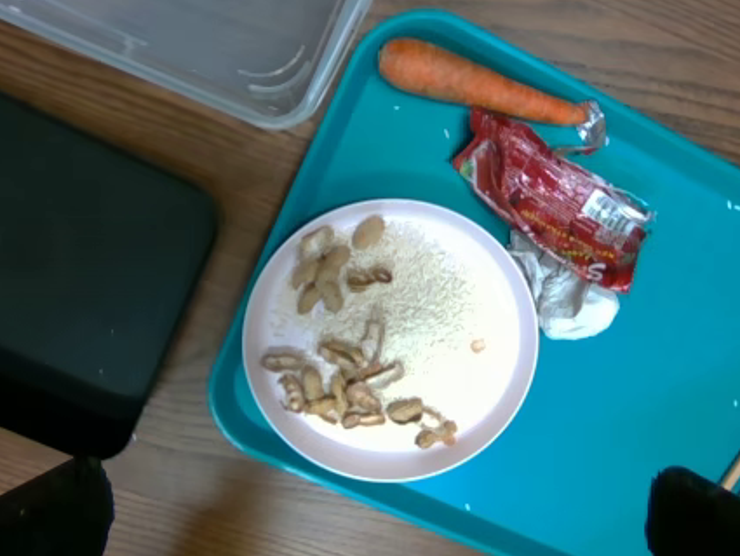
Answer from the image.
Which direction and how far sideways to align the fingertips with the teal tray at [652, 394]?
190 millimetres to the right, approximately.
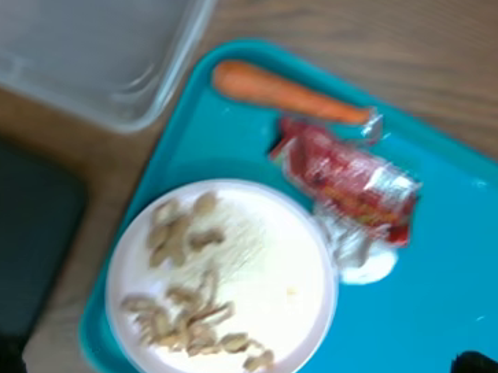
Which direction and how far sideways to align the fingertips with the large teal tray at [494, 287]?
234 millimetres to the right, approximately.
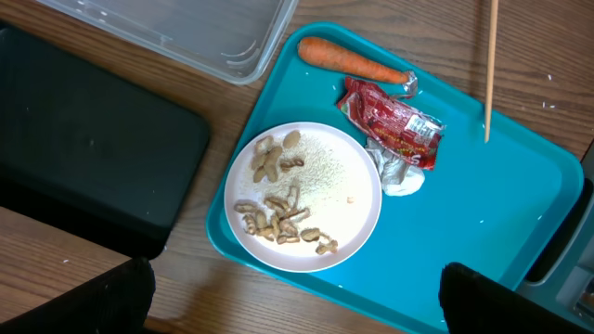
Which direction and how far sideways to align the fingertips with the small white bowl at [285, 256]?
16 millimetres to the left, approximately.
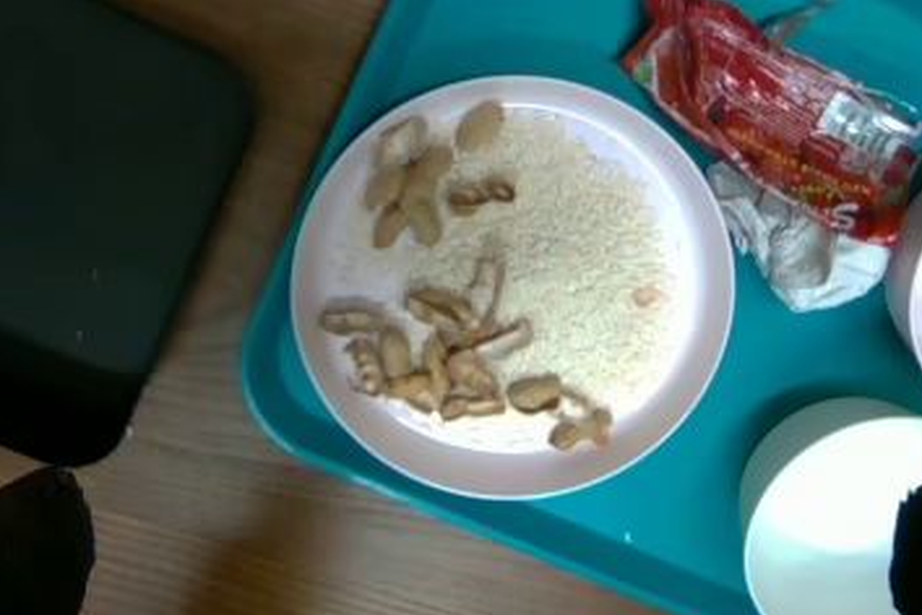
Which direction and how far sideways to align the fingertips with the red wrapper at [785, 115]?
121 millimetres to the right, approximately.
